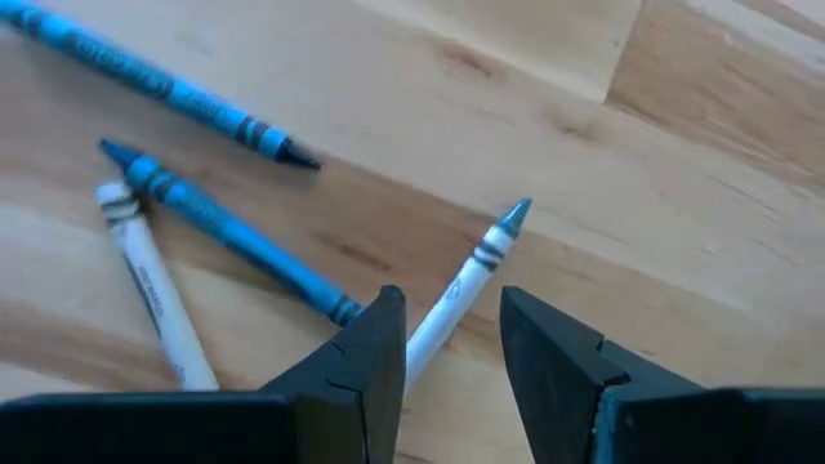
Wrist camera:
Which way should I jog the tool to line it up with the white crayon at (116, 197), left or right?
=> left
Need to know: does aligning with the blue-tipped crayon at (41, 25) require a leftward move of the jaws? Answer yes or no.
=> yes
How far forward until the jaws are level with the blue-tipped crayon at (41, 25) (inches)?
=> 0.9
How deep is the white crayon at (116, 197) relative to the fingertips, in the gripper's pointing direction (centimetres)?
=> 1.2
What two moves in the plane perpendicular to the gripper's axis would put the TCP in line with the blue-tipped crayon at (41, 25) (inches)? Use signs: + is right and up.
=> (-4.3, 2.7)
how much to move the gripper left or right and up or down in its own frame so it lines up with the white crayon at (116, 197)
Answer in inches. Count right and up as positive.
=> (-3.7, 1.0)
